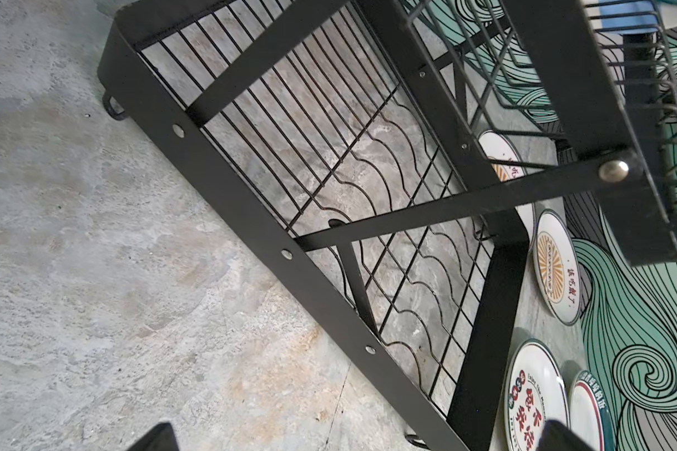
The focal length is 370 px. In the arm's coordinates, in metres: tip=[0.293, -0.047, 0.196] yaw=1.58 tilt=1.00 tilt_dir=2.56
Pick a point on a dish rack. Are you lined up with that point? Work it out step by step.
Dish rack: at (349, 163)
Going straight down, the gripper lands at: (151, 389)
Gap right in the picture: about 0.151 m
Gap up in the picture: about 0.187 m
Picture right, in the arm's axes = (cos(yaw), sin(yaw)) = (cos(1.58), sin(1.58)) = (-0.009, 1.000)
Picture up, in the arm's axes = (-sin(yaw), cos(yaw)) = (-1.000, -0.009)
Move = gap right * picture right + gap up * picture up = 0.151 * (-0.009, 1.000) + 0.187 * (-1.000, -0.009) = (-0.188, 0.149) m
New position = tip + move = (0.293, -0.047) + (-0.188, 0.149) = (0.105, 0.102) m
Distance to move = sqrt((-0.188)^2 + 0.149^2) = 0.240 m
Lined up (within 0.02 m)? 0.240 >= 0.02, so no
